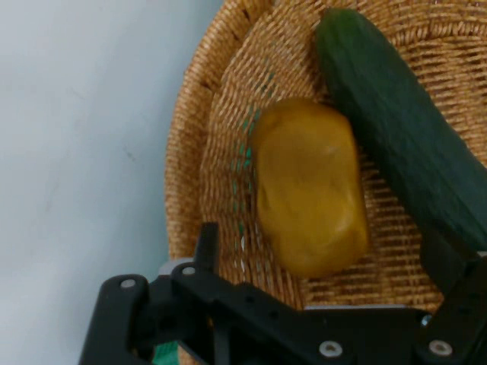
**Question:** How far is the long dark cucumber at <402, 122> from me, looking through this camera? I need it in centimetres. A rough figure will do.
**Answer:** 21 centimetres, roughly.

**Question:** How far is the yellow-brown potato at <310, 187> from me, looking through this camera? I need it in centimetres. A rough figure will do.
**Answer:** 21 centimetres, roughly.

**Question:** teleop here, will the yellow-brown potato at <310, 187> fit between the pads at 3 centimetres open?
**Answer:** Nope.

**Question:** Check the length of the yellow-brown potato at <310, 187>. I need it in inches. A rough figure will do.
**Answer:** I'd put the yellow-brown potato at <310, 187> at 4 inches.

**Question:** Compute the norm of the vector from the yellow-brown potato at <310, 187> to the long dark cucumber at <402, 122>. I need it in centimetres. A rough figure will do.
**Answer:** Close to 5 centimetres.

